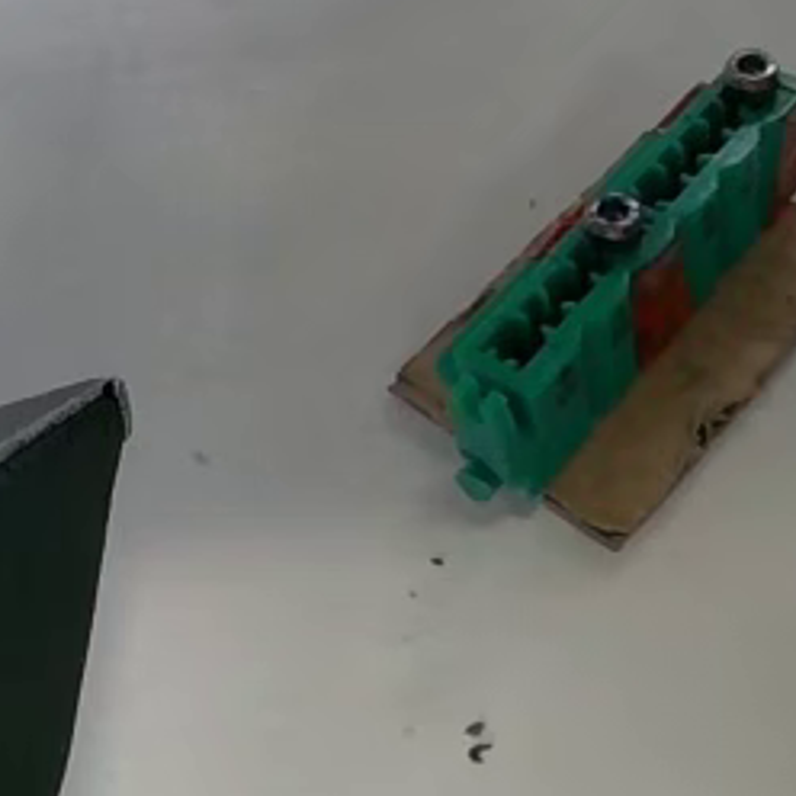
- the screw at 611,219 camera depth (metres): 0.107
